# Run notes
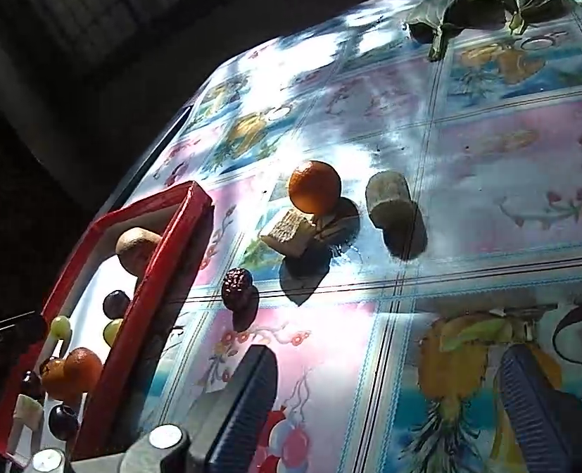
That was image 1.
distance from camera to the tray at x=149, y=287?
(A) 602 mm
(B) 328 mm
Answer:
(B) 328 mm
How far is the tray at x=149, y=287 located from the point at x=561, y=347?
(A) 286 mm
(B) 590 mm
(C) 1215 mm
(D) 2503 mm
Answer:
(A) 286 mm
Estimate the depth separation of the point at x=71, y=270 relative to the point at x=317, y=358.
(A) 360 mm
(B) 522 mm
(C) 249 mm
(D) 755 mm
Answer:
(C) 249 mm
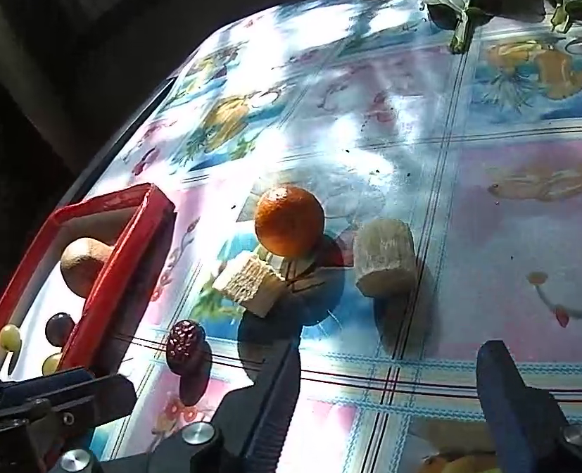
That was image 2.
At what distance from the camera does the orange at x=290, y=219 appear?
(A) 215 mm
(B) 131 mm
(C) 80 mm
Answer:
(A) 215 mm
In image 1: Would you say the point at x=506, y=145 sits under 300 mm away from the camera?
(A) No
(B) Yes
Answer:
(B) Yes
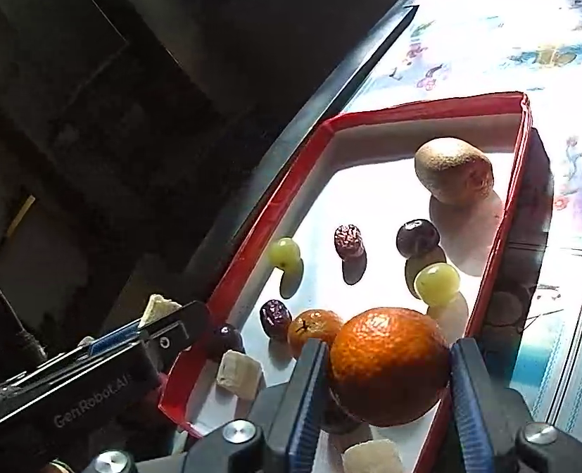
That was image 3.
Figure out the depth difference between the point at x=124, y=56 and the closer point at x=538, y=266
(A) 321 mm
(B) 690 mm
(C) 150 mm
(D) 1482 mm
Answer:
(D) 1482 mm
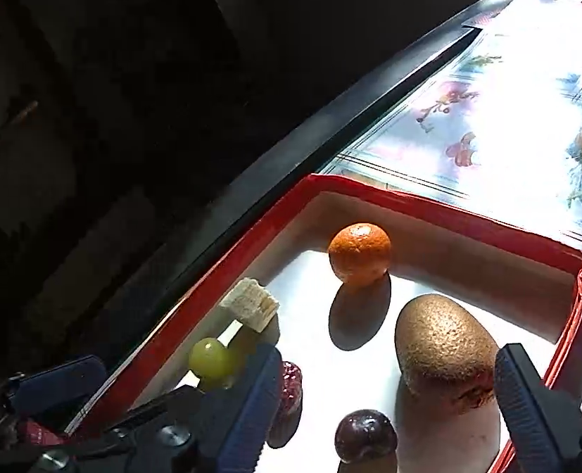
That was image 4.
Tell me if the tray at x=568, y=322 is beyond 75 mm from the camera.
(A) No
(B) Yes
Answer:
(B) Yes
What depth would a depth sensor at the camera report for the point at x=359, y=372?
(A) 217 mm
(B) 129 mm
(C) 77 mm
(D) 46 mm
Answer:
(A) 217 mm
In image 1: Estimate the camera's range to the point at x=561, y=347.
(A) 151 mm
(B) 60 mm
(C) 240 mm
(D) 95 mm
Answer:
(A) 151 mm
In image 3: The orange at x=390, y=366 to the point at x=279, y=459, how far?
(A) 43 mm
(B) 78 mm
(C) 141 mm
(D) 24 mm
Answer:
(A) 43 mm
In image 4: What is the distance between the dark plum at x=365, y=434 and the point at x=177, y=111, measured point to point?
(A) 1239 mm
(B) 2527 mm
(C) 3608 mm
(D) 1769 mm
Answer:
(D) 1769 mm
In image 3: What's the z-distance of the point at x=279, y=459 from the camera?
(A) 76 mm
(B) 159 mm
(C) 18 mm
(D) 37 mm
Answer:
(A) 76 mm
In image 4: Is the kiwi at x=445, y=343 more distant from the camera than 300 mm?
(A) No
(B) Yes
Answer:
(A) No
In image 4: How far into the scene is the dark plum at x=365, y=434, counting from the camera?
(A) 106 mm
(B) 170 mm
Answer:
(B) 170 mm
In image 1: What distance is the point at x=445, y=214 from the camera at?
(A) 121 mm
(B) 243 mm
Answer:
(B) 243 mm
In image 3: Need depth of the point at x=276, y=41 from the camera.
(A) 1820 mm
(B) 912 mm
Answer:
(A) 1820 mm
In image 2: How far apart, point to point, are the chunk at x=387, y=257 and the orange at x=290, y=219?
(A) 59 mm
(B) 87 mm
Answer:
(A) 59 mm
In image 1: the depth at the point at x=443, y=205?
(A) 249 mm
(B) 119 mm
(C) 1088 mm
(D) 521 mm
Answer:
(A) 249 mm
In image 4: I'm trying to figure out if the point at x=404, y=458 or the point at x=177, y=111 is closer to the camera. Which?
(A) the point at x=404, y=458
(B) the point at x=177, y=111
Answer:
(A) the point at x=404, y=458
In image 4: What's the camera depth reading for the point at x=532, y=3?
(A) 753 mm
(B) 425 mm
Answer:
(B) 425 mm
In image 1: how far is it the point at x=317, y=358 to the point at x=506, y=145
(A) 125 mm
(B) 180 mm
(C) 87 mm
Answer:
(B) 180 mm
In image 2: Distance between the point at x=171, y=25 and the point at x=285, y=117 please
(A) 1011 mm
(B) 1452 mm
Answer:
(B) 1452 mm
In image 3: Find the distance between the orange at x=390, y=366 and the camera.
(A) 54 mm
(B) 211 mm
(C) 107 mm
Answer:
(C) 107 mm
